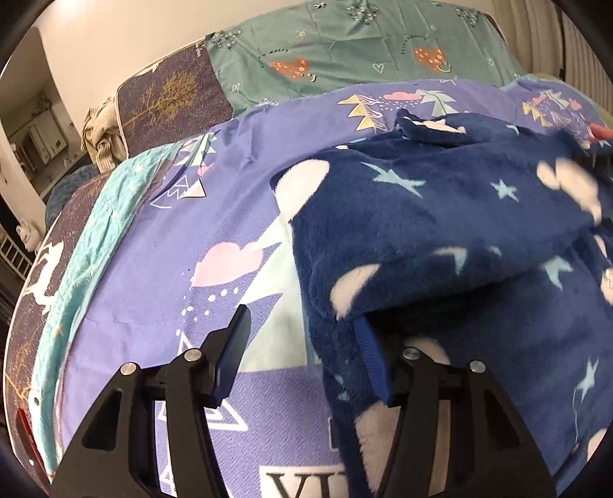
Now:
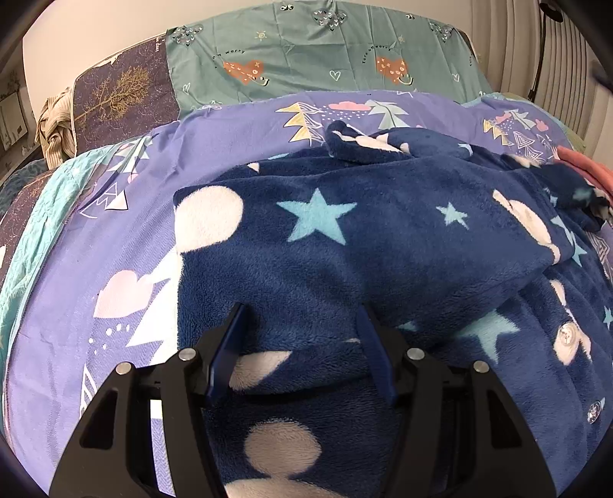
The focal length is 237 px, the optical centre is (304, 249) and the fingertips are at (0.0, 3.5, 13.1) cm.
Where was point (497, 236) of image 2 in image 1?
[543, 205]
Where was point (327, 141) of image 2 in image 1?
[399, 126]
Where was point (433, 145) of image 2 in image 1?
[486, 128]
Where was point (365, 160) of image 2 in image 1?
[436, 140]
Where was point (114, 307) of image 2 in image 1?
[216, 275]
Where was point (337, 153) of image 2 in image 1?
[412, 134]
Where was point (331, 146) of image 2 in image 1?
[406, 129]
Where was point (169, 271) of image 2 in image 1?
[278, 236]
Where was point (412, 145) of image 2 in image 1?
[468, 128]
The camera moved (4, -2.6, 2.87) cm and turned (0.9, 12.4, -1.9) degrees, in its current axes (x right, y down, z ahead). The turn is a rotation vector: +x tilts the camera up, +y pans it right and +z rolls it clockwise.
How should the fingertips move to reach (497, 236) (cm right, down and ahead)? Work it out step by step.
In image 1: (543, 205)
Lens distortion: too large to triangulate
Estimated depth ≈ 12.7 cm
Right of the camera ≈ 13.9 cm
Down from the camera ≈ -0.9 cm
From the fingertips = (right, down, depth) - fingertips = (13.9, -0.9, 12.7) - (0.0, 3.5, 13.1) = (13.9, -4.4, -0.4) cm
Between the fingers? no
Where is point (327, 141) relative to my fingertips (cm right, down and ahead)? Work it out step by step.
In image 1: (399, 126)
Lens distortion: too large to triangulate
Estimated depth ≈ 21.0 cm
Right of the camera ≈ 2.2 cm
Down from the camera ≈ -10.4 cm
From the fingertips = (right, down, depth) - fingertips = (2.2, -10.4, 21.0) - (0.0, 3.5, 13.1) = (2.2, -13.9, 7.9) cm
Between the fingers? no
